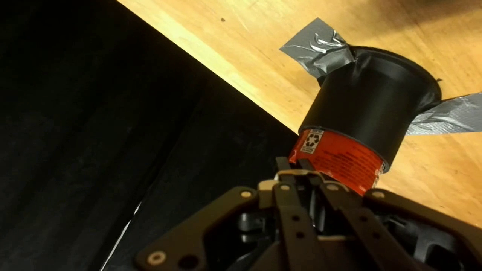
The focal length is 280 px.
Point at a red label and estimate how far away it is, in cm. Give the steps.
Position in the image: (338, 159)
Endpoints: (298, 139), (378, 176)
Size in pixels = sqrt((378 - 298)^2 + (176 - 139)^2) = 88 px
True size ≈ 6.4 cm
Depth = focal length * true size / size in pixels = 280 * 6.4 / 88 = 20.4 cm
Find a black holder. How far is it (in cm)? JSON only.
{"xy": [365, 98], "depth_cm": 20.6}
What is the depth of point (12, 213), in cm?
51.7
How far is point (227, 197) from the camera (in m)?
0.118
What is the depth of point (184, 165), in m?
0.678
